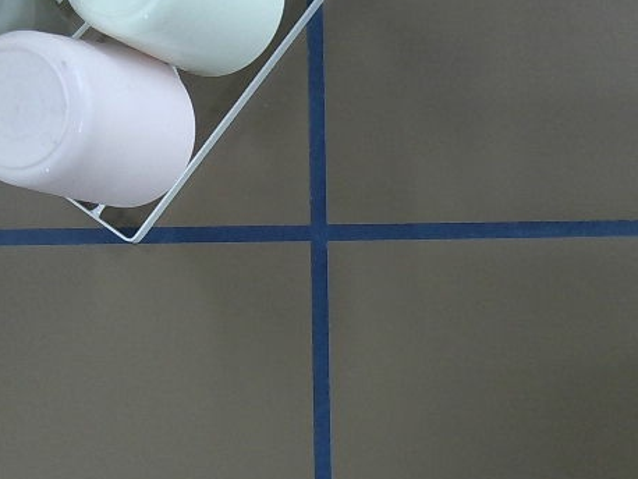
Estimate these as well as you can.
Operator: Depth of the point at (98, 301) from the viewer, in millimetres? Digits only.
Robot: 386
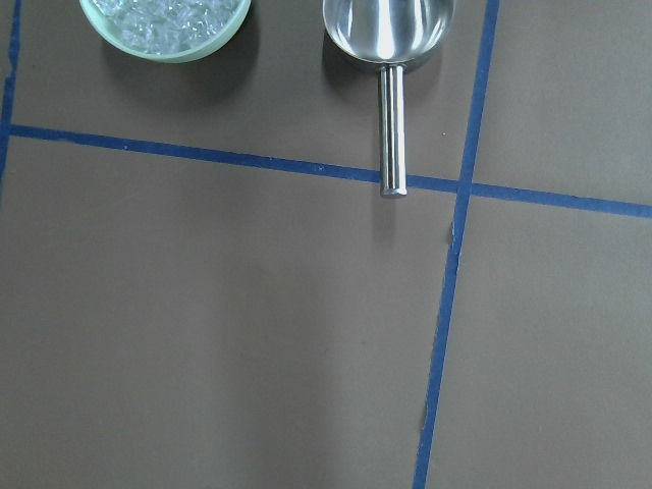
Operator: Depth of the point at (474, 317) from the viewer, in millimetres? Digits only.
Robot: 386
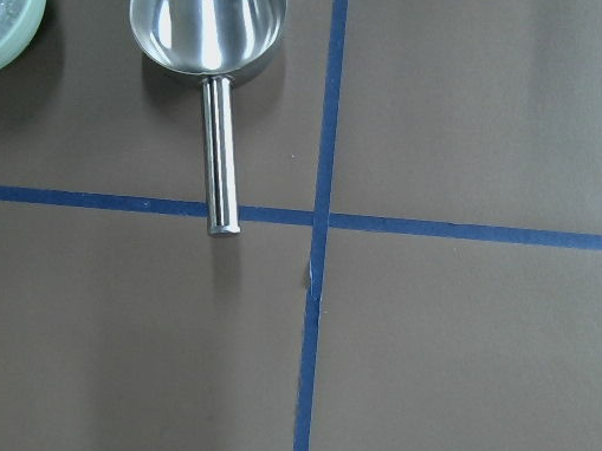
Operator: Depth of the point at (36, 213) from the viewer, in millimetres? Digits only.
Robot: 364
